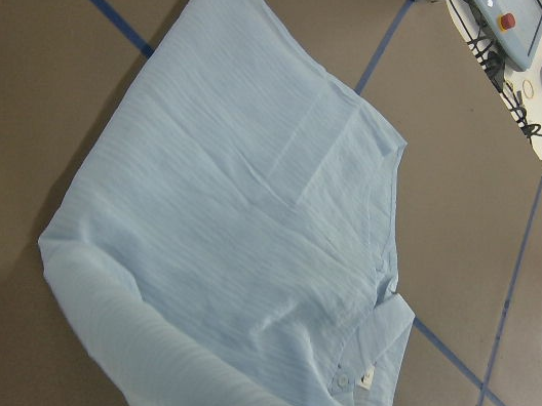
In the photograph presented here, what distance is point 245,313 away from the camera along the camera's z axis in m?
0.426

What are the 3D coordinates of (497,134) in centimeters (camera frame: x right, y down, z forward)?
(34.6, -10.5, 73.8)

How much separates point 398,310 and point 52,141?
40.2 cm

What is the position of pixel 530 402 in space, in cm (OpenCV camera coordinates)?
(38.7, 29.8, 71.5)

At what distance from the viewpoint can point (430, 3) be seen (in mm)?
658

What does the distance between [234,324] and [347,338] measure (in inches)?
5.59

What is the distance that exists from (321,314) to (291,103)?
21.6 centimetres

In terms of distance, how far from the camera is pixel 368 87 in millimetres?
562

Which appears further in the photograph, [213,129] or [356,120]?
[356,120]

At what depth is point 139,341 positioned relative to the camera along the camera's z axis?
0.815 feet

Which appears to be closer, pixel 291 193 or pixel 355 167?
pixel 291 193

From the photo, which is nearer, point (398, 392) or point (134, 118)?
point (134, 118)

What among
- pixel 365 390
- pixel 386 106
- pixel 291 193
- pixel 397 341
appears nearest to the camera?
pixel 291 193

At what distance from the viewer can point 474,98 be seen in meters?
0.707

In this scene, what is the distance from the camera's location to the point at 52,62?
34.8 centimetres

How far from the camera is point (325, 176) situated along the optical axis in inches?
19.85

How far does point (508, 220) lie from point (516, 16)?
1.643ft

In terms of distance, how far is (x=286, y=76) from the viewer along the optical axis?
48.6 cm

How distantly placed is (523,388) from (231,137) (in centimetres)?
59.3

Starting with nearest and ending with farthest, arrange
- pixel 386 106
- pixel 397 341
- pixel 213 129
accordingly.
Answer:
pixel 213 129 < pixel 397 341 < pixel 386 106

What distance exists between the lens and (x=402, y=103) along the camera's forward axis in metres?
0.600

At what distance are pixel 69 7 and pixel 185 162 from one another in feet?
0.479

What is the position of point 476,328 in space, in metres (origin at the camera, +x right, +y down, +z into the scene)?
(0.277, 0.170, 0.647)
